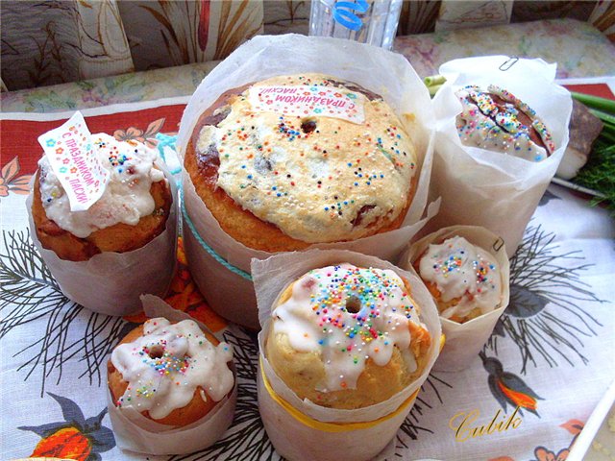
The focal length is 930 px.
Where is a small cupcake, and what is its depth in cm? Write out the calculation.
Position in the image: (103, 218)
Endpoints: (72, 116), (134, 312)
Apparent size = √((134 - 72)² + (312 - 116)²) = 206 px
Real size ≈ 13.6 cm
Distance = focal length × real size / apparent size = 930 × 13.6 / 206 = 61.4 cm
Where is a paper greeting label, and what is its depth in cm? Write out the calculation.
Position in the image: (308, 102)
Endpoints: (248, 96), (362, 107)
Apparent size = √((362 - 248)² + (107 - 96)²) = 115 px
Real size ≈ 7.9 cm
Distance = focal length × real size / apparent size = 930 × 7.9 / 115 = 63.9 cm
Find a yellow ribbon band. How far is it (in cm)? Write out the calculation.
Position in the image: (335, 424)
Endpoints: (280, 405), (412, 401)
Apparent size = √((412 - 280)² + (405 - 401)²) = 132 px
Real size ≈ 8.0 cm
Distance = focal length × real size / apparent size = 930 × 8.0 / 132 = 56.4 cm
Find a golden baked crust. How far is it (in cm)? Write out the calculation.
Position in the image: (266, 228)
Endpoints: (185, 168), (410, 203)
Apparent size = √((410 - 185)² + (203 - 168)²) = 228 px
Real size ≈ 14.7 cm
Distance = focal length × real size / apparent size = 930 × 14.7 / 228 = 60.0 cm
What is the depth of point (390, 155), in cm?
62.3
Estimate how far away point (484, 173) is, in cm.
65.6
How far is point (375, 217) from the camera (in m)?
0.600
